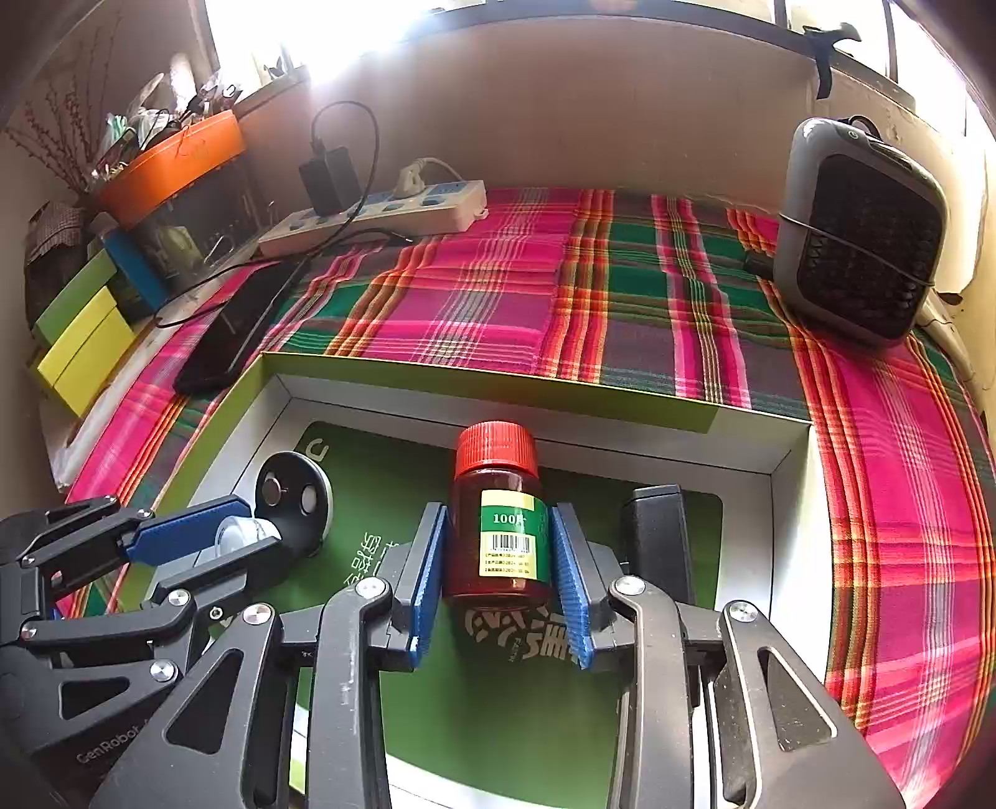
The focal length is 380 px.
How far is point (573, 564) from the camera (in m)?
0.09
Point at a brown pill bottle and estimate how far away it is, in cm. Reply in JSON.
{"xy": [496, 565], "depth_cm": 9.2}
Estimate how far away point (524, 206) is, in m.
0.32
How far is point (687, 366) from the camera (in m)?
0.17
